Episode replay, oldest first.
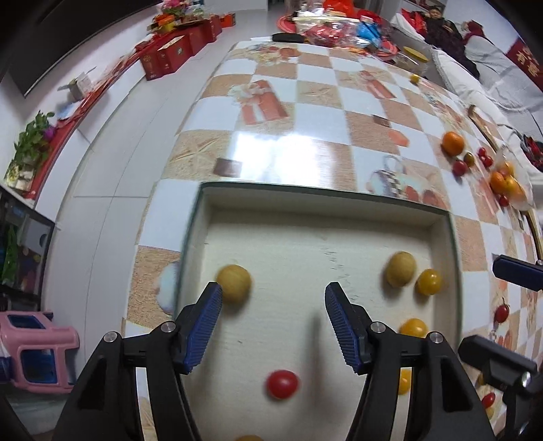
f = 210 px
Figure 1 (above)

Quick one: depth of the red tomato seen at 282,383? approx. 4 in
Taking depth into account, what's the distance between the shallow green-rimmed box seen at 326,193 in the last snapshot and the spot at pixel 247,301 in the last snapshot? approx. 4 in
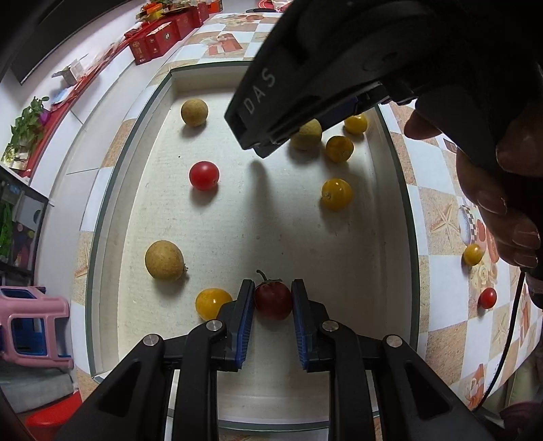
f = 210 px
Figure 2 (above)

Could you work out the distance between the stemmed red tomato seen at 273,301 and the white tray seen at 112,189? approx. 5 in
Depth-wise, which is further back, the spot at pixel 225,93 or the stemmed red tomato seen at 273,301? the spot at pixel 225,93
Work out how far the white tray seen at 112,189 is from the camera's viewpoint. approx. 5 in
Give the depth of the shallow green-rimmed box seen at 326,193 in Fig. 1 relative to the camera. approx. 6 in
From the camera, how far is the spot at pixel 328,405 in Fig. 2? approx. 4 in
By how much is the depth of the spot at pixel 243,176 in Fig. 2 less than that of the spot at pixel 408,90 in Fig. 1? 4 in
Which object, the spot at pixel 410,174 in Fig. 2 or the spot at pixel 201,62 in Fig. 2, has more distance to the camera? the spot at pixel 201,62 in Fig. 2
